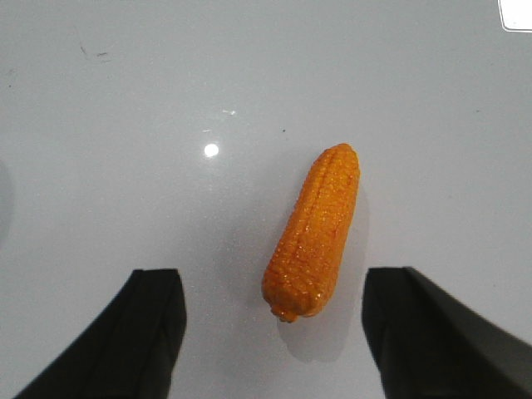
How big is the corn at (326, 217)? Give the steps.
Actual span ≈ 13.2 cm
Opposite edges: (282, 320), (355, 152)
Apparent span = sqrt((355 - 282)^2 + (320 - 152)^2) = 183 px
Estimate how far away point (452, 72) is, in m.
0.366
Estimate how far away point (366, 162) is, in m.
0.336
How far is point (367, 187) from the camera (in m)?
0.327
